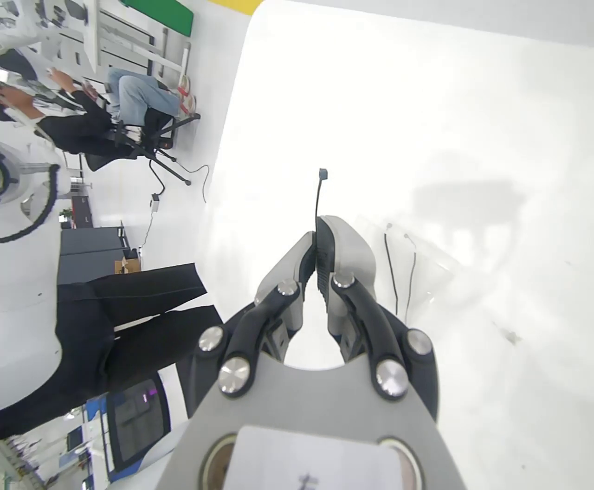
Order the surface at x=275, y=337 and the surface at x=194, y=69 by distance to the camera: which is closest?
surface at x=275, y=337
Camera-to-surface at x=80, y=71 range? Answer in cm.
196
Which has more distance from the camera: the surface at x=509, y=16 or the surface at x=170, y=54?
surface at x=170, y=54
